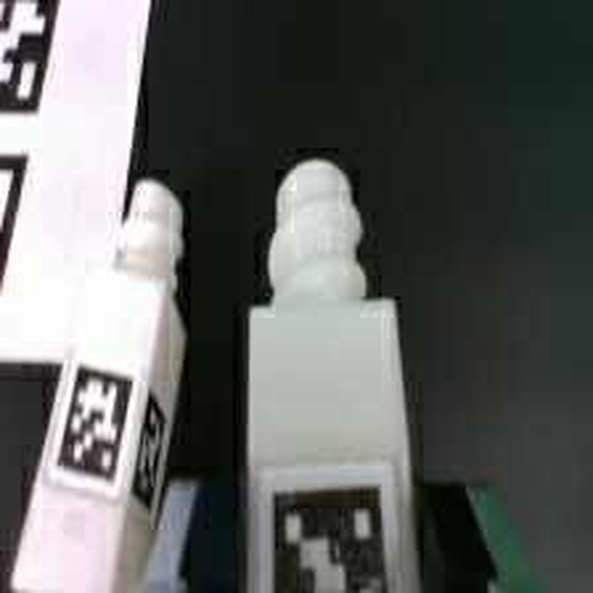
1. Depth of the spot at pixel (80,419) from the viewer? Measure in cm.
13.3
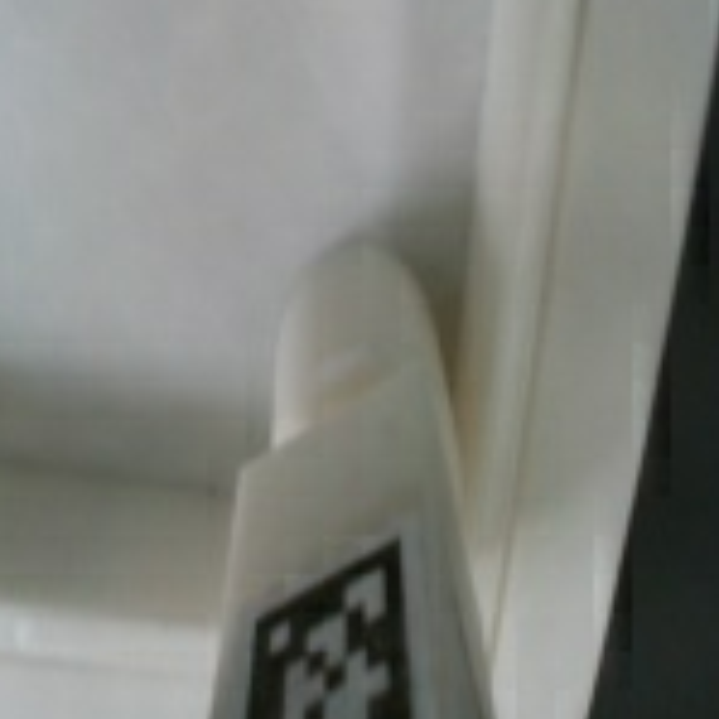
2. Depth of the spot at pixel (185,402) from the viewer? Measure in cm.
15.4
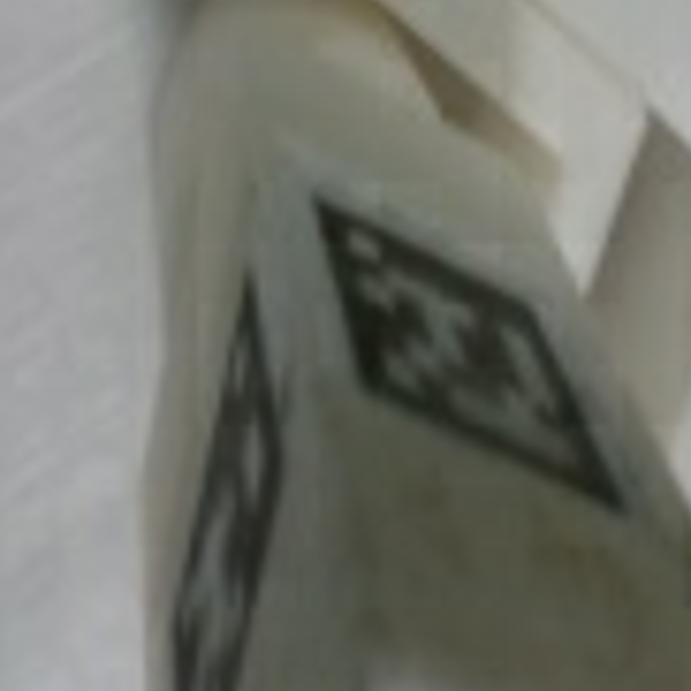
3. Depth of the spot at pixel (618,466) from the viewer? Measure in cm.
8.6
